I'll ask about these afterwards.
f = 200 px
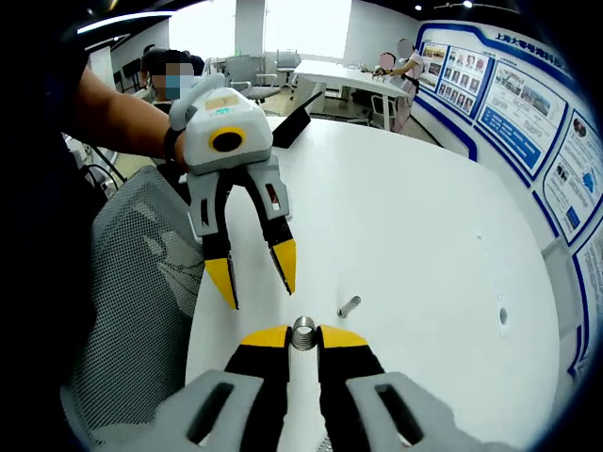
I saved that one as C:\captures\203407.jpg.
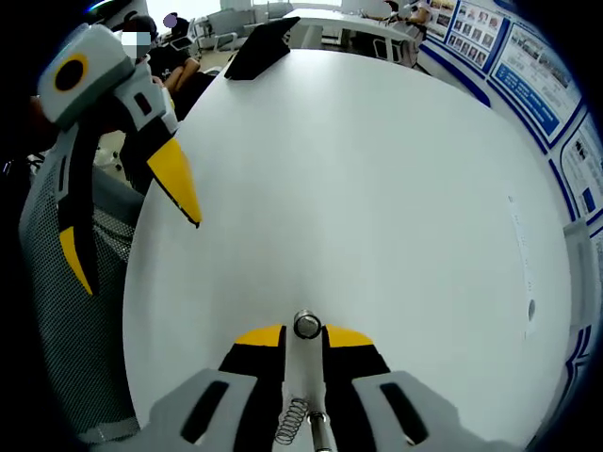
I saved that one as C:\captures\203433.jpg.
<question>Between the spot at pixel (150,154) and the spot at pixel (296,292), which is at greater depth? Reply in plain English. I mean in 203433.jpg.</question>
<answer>That's the spot at pixel (296,292).</answer>
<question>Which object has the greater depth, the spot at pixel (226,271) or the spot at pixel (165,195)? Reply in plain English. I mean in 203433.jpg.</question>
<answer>The spot at pixel (165,195) sits farther back.</answer>
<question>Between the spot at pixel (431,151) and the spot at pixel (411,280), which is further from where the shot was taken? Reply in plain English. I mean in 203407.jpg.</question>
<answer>The spot at pixel (431,151) is more distant.</answer>
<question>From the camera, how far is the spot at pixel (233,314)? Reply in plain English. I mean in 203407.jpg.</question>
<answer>I'd estimate 23.7 cm.</answer>
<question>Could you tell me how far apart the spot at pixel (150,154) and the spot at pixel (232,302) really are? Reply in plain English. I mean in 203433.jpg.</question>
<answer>It's about 12.9 cm.</answer>
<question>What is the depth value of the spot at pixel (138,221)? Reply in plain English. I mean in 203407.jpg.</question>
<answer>I'd say 19.0 cm.</answer>
